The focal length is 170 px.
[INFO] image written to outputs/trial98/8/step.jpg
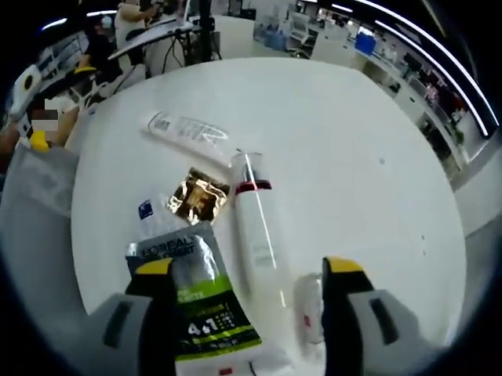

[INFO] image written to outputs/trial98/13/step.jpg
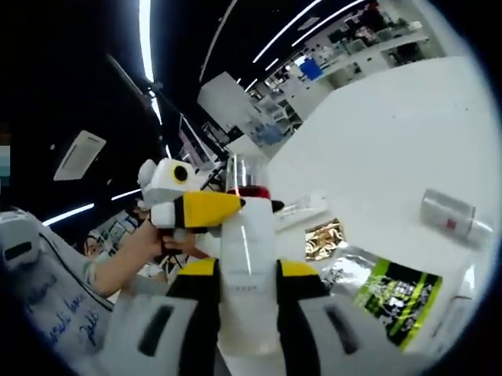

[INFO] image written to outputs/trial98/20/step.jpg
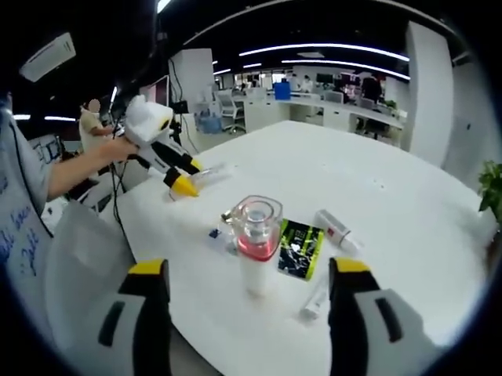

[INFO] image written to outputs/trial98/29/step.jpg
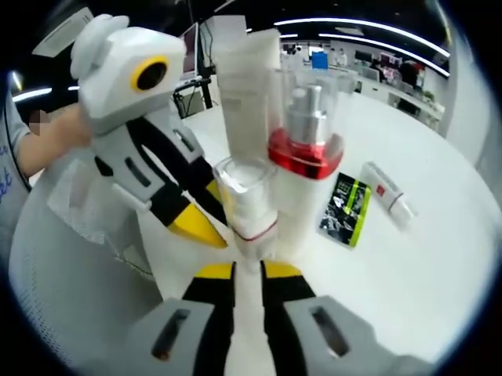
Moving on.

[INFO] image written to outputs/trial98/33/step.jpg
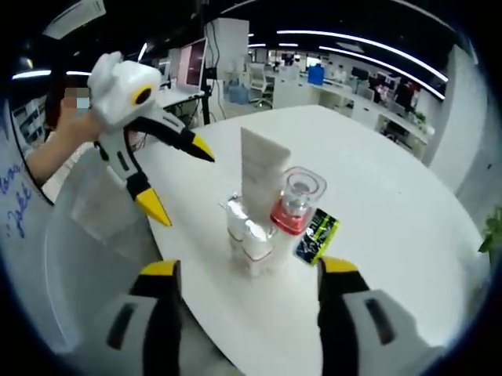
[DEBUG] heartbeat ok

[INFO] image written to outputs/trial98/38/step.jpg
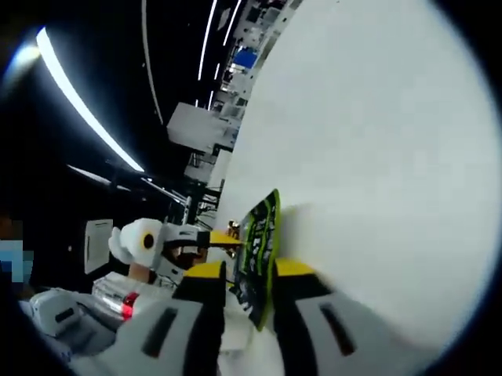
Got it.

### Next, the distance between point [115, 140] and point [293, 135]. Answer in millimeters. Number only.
2839

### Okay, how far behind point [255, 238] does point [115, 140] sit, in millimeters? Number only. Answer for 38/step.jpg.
1718

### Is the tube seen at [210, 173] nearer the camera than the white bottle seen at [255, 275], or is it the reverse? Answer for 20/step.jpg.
white bottle

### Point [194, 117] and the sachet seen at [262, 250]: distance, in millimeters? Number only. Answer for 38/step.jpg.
5019

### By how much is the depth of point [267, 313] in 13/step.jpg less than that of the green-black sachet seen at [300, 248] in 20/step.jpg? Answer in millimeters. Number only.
199

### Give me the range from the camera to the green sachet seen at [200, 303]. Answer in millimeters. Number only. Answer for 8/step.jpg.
134

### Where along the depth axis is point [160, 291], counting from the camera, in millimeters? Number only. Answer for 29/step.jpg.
137

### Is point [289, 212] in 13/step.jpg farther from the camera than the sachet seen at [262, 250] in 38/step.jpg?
yes

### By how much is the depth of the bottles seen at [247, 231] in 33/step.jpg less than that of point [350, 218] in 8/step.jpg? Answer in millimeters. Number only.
43

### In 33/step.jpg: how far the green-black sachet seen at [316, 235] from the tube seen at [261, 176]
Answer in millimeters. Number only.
187

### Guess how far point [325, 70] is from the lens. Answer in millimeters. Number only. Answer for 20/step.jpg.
4259

